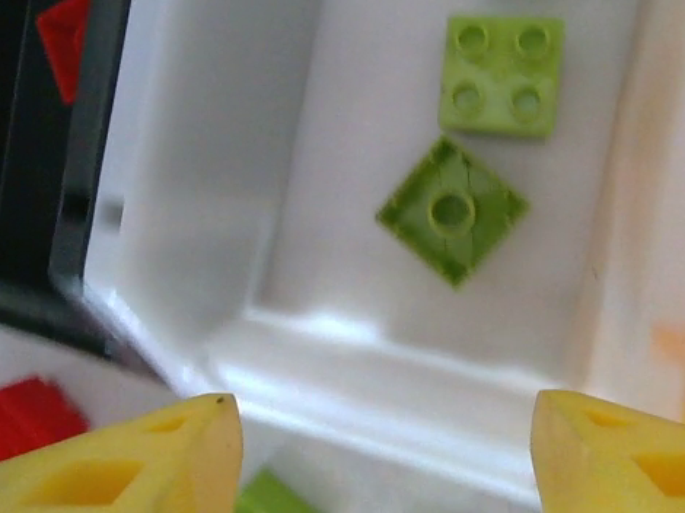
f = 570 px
After turning this image 90 degrees to the left, is the white bin at pixel (x=222, y=117) in the bottom or top half? Answer: bottom
To put the white bin at pixel (x=222, y=117) dead centre, is aiming the camera a bit more to the left the correct fix? Answer: yes
